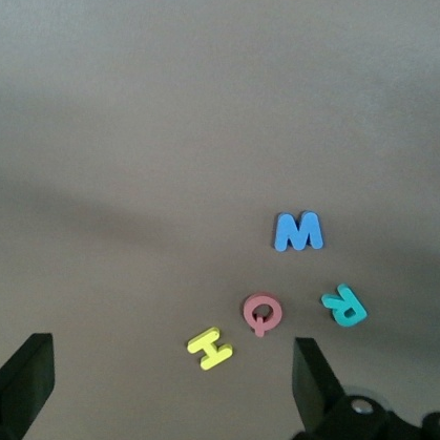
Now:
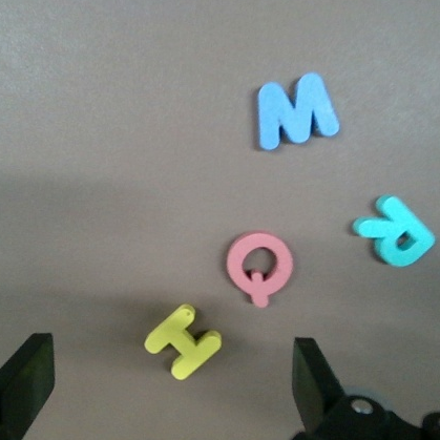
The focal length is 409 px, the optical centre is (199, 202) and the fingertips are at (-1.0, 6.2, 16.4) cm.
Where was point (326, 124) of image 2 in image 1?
[315, 242]
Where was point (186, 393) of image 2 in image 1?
[208, 379]
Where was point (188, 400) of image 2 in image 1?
[208, 382]
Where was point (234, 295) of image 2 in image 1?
[244, 328]
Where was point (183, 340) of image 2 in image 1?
[210, 348]
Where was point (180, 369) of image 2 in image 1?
[206, 363]
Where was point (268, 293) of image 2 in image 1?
[264, 329]
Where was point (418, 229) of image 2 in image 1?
[358, 307]
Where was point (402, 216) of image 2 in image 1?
[350, 299]
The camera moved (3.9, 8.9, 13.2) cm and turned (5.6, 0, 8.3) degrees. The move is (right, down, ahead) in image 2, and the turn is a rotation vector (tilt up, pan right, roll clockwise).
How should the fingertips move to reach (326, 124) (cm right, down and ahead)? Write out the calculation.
Match in image 1: (315, 242)
Lens distortion: small
With the camera's turn undone = (315, 242) rotated by (-5.6, 0, -8.3) degrees = (324, 265)
Parallax in y = 265 - 124 = 141 px
Pixels from centre = 265 - 202 = 63 px
Depth = (focal length * move down - pixels from centre * move ahead) / parallax = (409 * 8.9 - 63 * 13.2) / 141 = (3640.1 - 831.6) / 141 = 2808.5 / 141 = 19.9 cm
Right of the camera = (x - centre x) * depth / focal length = (326 - 199) * 19.9 / 409 = 6.2 cm
Down from the camera = (y - centre y) * depth / focal length = (124 - 202) * 19.9 / 409 = -3.8 cm
From the fingertips = (right, down, depth) - fingertips = (6.2, -3.8, 19.9) - (-1.0, 6.2, 16.4) = (7.2, -10.0, 3.5) cm
Would closing now pinch that exact spot? no
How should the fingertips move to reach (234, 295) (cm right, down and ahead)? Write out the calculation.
Match in image 1: (244, 328)
Lens distortion: small
With the camera's turn undone = (244, 328) rotated by (-5.6, 0, -8.3) degrees = (267, 365)
Parallax in y = 365 - 295 = 70 px
Pixels from centre = 365 - 202 = 163 px
Depth = (focal length * move down - pixels from centre * move ahead) / parallax = (409 * 8.9 - 163 * 13.2) / 70 = (3640.1 - 2151.6) / 70 = 1488.5 / 70 = 21.3 cm
Right of the camera = (x - centre x) * depth / focal length = (234 - 199) * 21.3 / 409 = 1.8 cm
Down from the camera = (y - centre y) * depth / focal length = (295 - 202) * 21.3 / 409 = 4.8 cm
From the fingertips = (right, down, depth) - fingertips = (1.8, 4.8, 21.3) - (-1.0, 6.2, 16.4) = (2.8, -1.4, 4.9) cm
Would closing now pinch that exact spot? no
